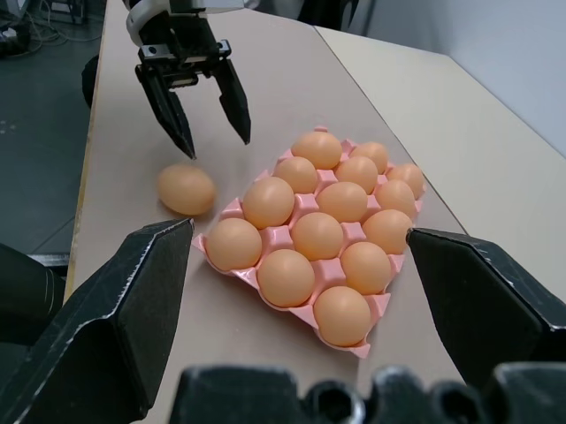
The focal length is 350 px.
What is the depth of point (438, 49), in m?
0.92
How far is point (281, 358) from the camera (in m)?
0.23
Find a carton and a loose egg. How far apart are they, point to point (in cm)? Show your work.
Carton: at (296, 201), depth ~ 28.9 cm
Loose egg: at (187, 189), depth ~ 27.5 cm
Offset in the image plane ~ 8.7 cm
Depth offset = 28.9 - 27.5 = 1.4 cm
Total distance = sqrt(offset in the image plane**2 + depth offset**2) = sqrt(8.7**2 + 1.4**2) = 8.8 cm
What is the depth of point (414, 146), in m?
0.49
